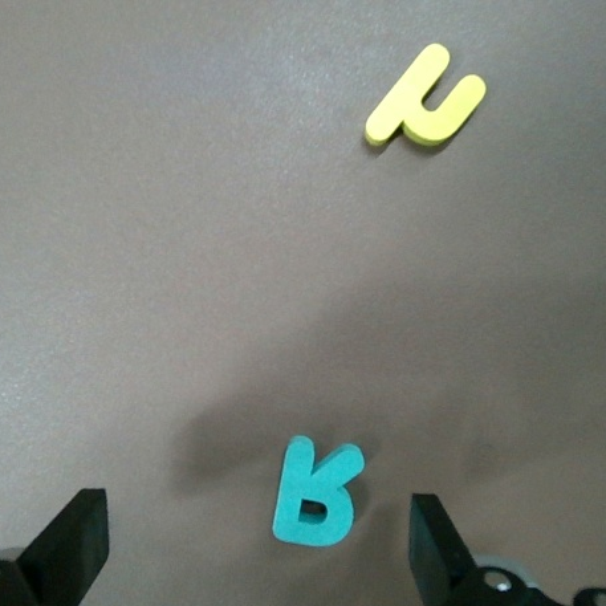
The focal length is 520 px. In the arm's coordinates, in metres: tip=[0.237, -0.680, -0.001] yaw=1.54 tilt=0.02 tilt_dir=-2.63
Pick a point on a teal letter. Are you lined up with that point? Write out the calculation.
Teal letter: pixel (316, 492)
Going straight down, the gripper lands at: (261, 507)
Gap right in the image ≈ 0.019 m
Gap up in the image ≈ 0.009 m
Image right, in the arm's axes = (cos(yaw), sin(yaw)) = (cos(1.54), sin(1.54)) = (0.031, 1.000)
Image up, in the arm's axes = (-sin(yaw), cos(yaw)) = (-1.000, 0.031)
Move = gap right × image right + gap up × image up = 0.019 × (0.031, 1.000) + 0.009 × (-1.000, 0.031) = (-0.008, 0.019) m
Target = tip + move = (0.237, -0.680) + (-0.008, 0.019) = (0.229, -0.661) m
Length of the move = √((-0.008)² + 0.019²) = 0.021 m
Lined up (within 0.02 m)? 0.021 ≥ 0.02, so no
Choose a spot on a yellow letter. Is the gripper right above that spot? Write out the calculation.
Yellow letter: pixel (405, 102)
Going straight down, the gripper lands at: (261, 507)
Gap right in the image ≈ 0.047 m
Gap up in the image ≈ 0.130 m
Image right, in the arm's axes = (cos(yaw), sin(yaw)) = (cos(1.54), sin(1.54)) = (0.031, 1.000)
Image up, in the arm's axes = (-sin(yaw), cos(yaw)) = (-1.000, 0.031)
Move = gap right × image right + gap up × image up = 0.047 × (0.031, 1.000) + 0.130 × (-1.000, 0.031) = (-0.129, 0.051) m
Target = tip + move = (0.237, -0.680) + (-0.129, 0.051) = (0.108, -0.629) m
Length of the move = √((-0.129)² + 0.051²) = 0.139 m
Lined up (within 0.02 m)? 0.139 ≥ 0.02, so no
